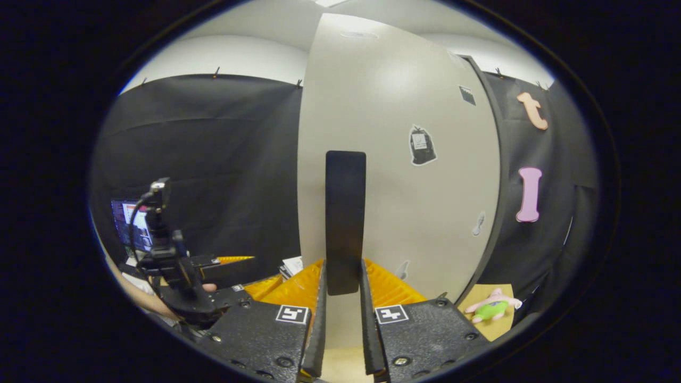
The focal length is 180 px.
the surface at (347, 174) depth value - 5 inches
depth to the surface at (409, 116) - 6 inches
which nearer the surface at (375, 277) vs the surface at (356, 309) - the surface at (375, 277)
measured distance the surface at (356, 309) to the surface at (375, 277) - 4 inches
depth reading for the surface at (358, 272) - 5 inches
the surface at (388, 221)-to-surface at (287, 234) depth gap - 18 inches
